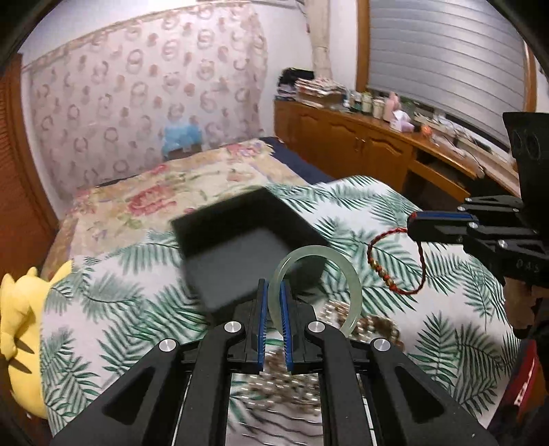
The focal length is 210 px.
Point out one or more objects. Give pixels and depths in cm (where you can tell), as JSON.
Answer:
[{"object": "pale green jade bangle", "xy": [347, 274]}, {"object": "wooden cabinet", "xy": [360, 144], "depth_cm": 128.4}, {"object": "bracelet", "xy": [395, 264]}, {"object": "yellow plush toy", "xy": [21, 326]}, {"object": "open black box", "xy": [247, 240], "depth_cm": 27.9}, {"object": "leaf-print cloth", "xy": [446, 309], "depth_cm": 18.9}]

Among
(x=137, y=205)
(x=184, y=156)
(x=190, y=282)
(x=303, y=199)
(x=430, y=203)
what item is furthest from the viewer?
(x=184, y=156)

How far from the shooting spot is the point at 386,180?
1.22 meters

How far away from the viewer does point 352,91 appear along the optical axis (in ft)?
4.81

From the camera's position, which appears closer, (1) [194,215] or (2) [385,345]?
(2) [385,345]

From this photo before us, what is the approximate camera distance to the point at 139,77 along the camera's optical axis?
44.31 inches

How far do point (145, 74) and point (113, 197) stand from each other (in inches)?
46.37

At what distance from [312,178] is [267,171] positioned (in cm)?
24.2

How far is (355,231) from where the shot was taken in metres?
0.29

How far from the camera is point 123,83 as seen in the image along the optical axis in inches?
42.09

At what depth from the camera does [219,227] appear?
0.852 feet

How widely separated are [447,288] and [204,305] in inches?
11.85

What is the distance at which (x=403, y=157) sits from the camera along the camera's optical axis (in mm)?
1034

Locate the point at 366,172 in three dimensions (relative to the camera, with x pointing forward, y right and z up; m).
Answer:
(1.332, 0.647, 0.424)

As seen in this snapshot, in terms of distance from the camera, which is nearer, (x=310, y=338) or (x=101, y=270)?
(x=310, y=338)

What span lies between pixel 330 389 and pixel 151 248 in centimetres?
29.1

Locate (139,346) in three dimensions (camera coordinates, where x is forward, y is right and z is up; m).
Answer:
(0.164, -0.140, -0.118)

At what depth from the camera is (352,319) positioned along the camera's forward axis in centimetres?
12.1
